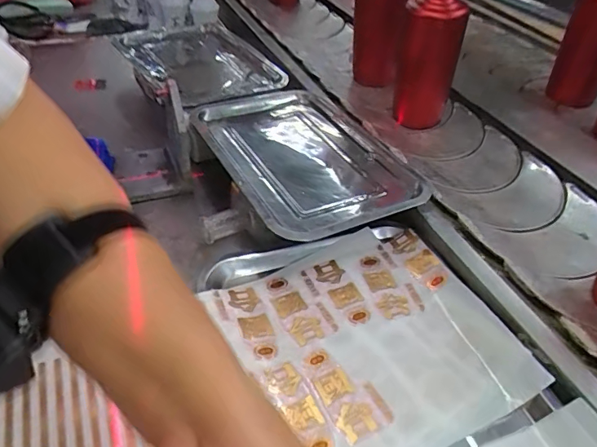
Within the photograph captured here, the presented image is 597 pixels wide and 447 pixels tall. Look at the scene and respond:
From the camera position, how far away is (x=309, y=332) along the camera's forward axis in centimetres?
44.2

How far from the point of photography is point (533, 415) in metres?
0.386

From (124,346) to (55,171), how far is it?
0.102m

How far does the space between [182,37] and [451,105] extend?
48.8 cm

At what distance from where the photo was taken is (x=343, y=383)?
401 millimetres

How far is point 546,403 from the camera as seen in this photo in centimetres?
38.6

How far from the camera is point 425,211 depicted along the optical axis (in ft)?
1.719

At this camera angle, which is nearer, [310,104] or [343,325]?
[343,325]

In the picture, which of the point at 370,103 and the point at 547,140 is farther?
the point at 370,103

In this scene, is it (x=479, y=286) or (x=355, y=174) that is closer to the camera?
(x=479, y=286)

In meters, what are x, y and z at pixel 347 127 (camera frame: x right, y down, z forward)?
(0.067, -0.132, 0.631)

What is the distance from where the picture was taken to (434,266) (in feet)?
1.638

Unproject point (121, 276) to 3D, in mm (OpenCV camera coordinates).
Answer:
(-86, 26, 224)

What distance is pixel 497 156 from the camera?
623mm

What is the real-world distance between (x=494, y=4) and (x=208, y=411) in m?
0.919

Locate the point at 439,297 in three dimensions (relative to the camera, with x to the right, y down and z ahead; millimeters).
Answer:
(143, 75, 466)

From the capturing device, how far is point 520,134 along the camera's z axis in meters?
0.632

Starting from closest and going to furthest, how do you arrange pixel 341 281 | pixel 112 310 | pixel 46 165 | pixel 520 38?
pixel 112 310 → pixel 46 165 → pixel 341 281 → pixel 520 38

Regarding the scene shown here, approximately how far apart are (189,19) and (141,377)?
80.2 centimetres

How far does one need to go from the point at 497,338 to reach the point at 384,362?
10.8cm

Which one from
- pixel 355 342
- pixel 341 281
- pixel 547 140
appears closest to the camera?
pixel 355 342

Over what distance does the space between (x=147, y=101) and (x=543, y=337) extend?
0.687m

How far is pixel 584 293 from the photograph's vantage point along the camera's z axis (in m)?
0.464
